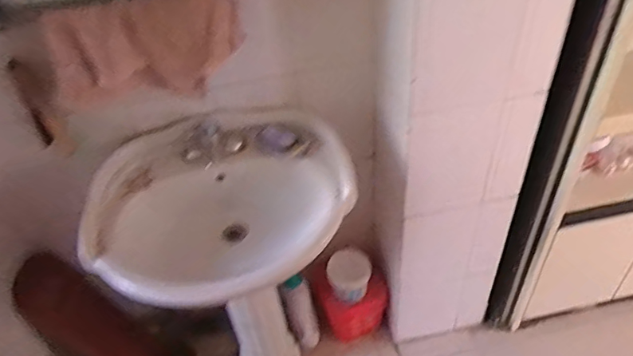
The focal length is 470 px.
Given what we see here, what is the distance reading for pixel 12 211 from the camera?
49.64 inches

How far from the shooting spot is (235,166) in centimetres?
107.7

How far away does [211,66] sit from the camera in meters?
0.953

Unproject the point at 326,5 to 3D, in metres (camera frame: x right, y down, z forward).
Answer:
(0.022, -0.373, 1.011)

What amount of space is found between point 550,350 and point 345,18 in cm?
114.3

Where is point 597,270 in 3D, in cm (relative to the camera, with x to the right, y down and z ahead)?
(81.5, 26.7, 135.7)

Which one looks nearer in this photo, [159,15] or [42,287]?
[159,15]

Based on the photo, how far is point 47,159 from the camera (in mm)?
1167

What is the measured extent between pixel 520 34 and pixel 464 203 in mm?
434

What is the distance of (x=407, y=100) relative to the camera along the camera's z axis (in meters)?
0.937

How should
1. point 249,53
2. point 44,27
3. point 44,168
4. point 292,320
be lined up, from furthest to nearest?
1. point 292,320
2. point 44,168
3. point 249,53
4. point 44,27

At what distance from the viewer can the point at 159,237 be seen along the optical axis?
1092 mm

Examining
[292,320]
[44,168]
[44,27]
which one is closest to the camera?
[44,27]

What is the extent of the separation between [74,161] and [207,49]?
51.5 centimetres

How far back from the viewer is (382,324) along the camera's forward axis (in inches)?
58.00

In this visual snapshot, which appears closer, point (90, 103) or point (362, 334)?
point (90, 103)

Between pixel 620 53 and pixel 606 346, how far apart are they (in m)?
0.931

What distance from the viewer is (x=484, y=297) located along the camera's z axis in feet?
4.572

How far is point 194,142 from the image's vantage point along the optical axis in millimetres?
1075

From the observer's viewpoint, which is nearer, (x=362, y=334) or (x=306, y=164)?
(x=306, y=164)

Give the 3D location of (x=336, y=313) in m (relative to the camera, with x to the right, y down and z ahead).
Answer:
(0.060, 0.413, 1.430)

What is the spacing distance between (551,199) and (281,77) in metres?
0.716

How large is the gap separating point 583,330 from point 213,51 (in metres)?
1.347
